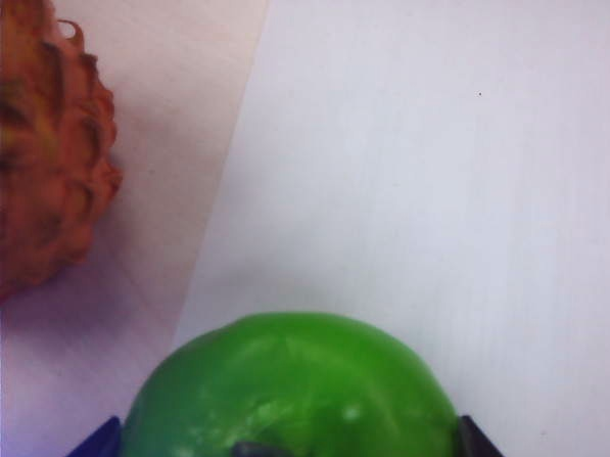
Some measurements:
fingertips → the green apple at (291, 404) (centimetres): 1.5
